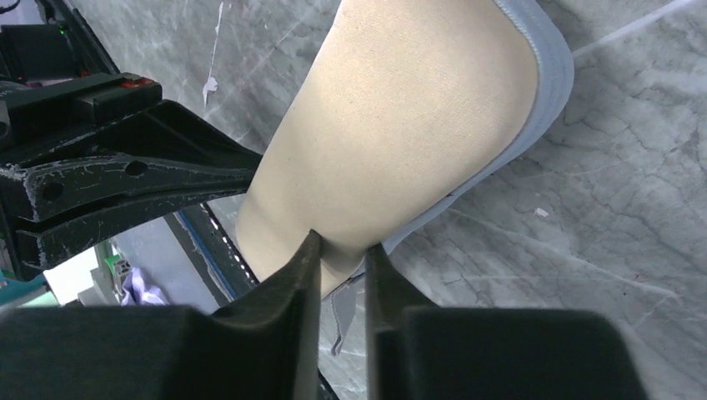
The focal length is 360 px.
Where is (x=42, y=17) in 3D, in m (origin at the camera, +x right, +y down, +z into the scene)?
(-0.411, -0.234, 0.464)

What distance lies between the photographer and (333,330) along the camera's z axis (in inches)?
10.76

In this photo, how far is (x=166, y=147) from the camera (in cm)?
19.5

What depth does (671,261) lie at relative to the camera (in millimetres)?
113

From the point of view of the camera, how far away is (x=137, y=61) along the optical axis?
0.352 meters

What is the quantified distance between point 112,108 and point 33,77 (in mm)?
357

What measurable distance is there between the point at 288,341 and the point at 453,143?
0.230ft

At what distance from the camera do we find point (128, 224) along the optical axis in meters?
0.177

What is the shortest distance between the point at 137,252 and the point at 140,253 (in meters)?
0.026

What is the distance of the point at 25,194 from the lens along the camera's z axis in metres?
0.133

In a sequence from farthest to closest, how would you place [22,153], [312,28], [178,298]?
[178,298] > [312,28] > [22,153]

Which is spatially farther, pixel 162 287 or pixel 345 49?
pixel 162 287

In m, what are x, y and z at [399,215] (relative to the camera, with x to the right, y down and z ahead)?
(0.014, 0.006, 0.126)

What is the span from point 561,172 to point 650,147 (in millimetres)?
26

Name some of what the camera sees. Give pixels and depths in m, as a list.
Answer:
- cream umbrella (400, 125): 0.111 m

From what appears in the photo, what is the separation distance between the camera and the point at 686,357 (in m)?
0.120

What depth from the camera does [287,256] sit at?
6.67 inches

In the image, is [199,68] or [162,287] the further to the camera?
[162,287]
